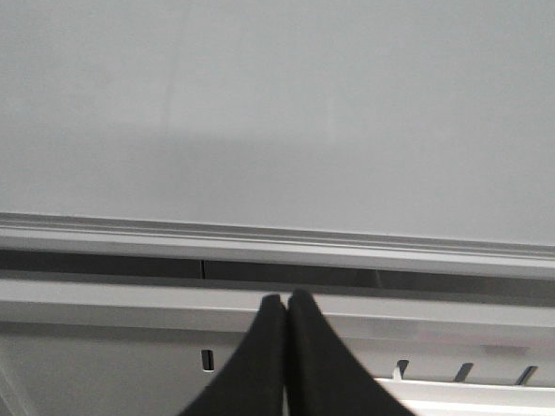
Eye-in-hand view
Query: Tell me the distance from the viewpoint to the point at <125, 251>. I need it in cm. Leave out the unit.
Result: 22.9
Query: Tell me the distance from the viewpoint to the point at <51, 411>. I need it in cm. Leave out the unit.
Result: 35.0
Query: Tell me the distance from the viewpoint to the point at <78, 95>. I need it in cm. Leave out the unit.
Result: 20.4
